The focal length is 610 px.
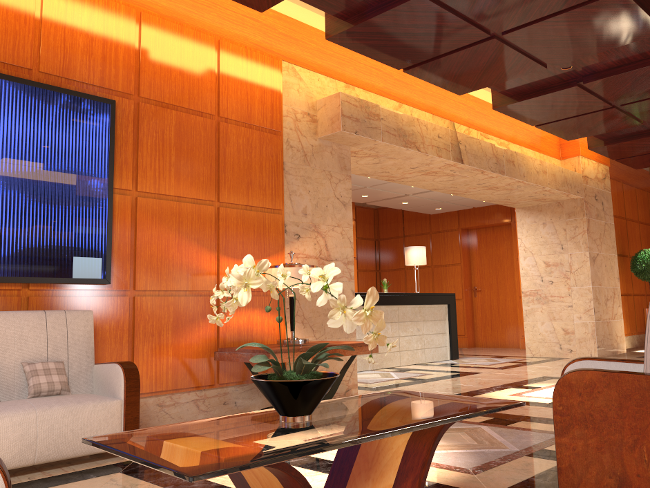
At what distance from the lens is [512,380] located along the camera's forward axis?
7473mm

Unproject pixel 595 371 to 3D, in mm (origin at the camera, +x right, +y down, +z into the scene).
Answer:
(1192, 560, 2704)

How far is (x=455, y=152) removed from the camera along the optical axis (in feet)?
25.7

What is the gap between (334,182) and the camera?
669cm

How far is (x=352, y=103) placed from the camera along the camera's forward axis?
6486 millimetres

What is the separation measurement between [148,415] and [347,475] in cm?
285

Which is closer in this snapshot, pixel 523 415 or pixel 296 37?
pixel 523 415

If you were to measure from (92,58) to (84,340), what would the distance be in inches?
86.4

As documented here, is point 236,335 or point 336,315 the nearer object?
point 336,315

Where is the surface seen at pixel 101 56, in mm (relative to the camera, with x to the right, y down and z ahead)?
(-1779, -1496, 4846)

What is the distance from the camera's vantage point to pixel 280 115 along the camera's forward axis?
6.16 m

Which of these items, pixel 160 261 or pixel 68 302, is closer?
pixel 68 302

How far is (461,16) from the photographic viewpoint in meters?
5.06

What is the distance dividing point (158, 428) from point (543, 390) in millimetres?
5268

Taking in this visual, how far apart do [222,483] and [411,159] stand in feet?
16.9

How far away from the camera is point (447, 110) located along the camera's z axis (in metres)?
8.42

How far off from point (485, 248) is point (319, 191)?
27.0 feet

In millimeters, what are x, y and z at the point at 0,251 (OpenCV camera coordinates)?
(-2189, 48, 4158)

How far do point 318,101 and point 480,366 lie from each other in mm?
5073

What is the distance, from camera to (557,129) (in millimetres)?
8345

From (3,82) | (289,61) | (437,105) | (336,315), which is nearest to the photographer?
(336,315)

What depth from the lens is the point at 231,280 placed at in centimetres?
220

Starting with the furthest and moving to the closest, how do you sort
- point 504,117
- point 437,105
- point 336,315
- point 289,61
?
1. point 504,117
2. point 437,105
3. point 289,61
4. point 336,315
